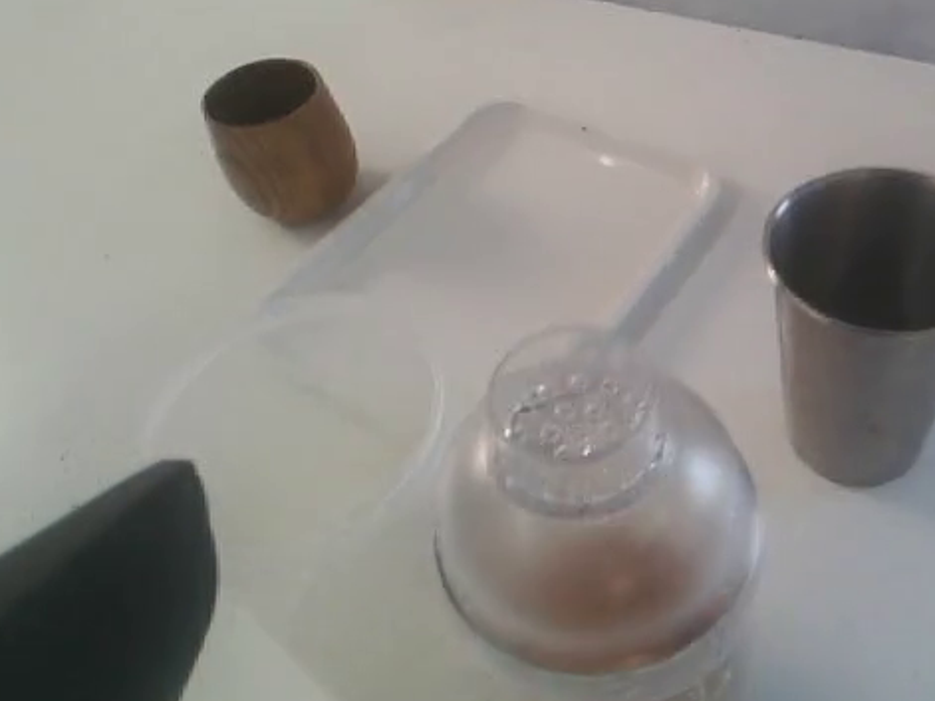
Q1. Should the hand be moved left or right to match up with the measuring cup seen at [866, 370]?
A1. Right

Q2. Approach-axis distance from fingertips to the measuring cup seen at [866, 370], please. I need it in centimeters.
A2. 22.0 cm

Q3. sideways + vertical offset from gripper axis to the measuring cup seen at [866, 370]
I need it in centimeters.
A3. 9.6 cm to the right, then 7.1 cm down

